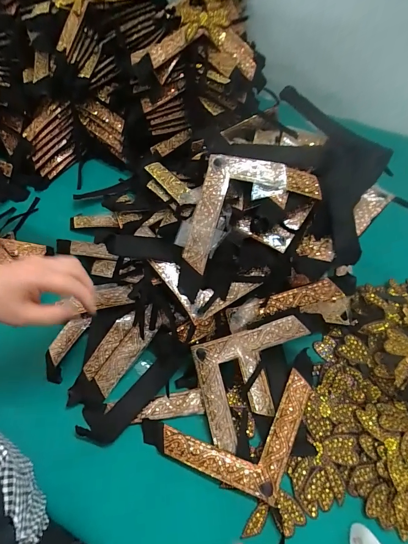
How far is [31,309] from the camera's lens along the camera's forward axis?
0.304m

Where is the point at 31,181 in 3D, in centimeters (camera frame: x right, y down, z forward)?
(-33.7, -17.7, 60.1)

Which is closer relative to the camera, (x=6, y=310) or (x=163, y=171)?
(x=6, y=310)

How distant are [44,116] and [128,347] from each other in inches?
19.15

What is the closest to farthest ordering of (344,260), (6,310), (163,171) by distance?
1. (6,310)
2. (344,260)
3. (163,171)

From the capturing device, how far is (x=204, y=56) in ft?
1.922

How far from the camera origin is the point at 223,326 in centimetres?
41.4

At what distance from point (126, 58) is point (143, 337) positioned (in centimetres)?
53.7

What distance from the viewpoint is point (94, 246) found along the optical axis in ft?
1.634

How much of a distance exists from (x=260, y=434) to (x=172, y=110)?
58.5cm

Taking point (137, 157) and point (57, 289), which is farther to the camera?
point (137, 157)

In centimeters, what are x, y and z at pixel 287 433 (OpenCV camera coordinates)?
(10.2, 19.6, 37.4)

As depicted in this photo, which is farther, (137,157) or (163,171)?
(137,157)

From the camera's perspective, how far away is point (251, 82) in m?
0.563

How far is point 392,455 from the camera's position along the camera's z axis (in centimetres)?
36.8

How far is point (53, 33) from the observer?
562 mm

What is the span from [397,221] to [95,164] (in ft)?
2.043

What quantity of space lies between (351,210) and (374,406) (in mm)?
259

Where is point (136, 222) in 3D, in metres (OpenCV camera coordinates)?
(-0.088, -0.065, 0.404)

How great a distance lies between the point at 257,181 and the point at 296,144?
100 millimetres

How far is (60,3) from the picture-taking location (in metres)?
0.576

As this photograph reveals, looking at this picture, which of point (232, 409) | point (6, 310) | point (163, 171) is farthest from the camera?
point (163, 171)

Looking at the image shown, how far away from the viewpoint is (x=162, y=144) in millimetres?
611
